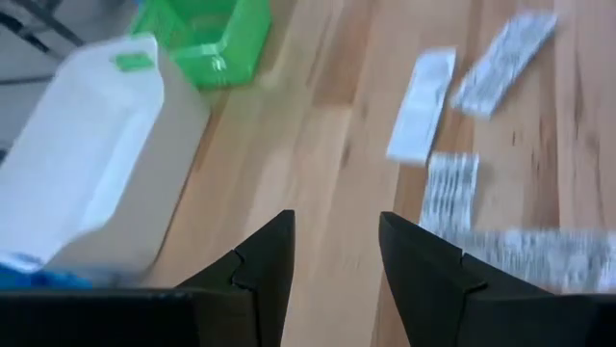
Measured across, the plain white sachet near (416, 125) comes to 28 millimeters.
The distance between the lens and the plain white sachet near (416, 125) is 221 millimeters.
